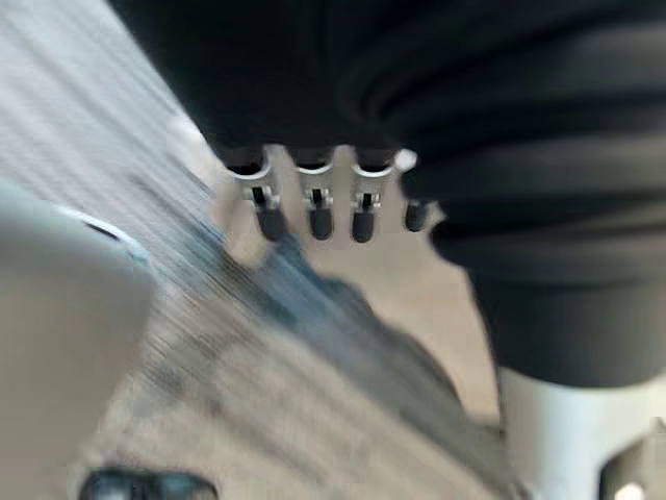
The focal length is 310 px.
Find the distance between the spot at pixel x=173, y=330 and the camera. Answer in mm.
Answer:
514 mm
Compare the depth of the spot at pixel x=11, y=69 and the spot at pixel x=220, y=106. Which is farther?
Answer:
the spot at pixel x=11, y=69
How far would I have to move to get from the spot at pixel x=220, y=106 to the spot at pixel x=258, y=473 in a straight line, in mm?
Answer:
616 mm
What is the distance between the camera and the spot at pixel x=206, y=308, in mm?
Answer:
533 mm
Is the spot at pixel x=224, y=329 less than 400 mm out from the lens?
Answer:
no
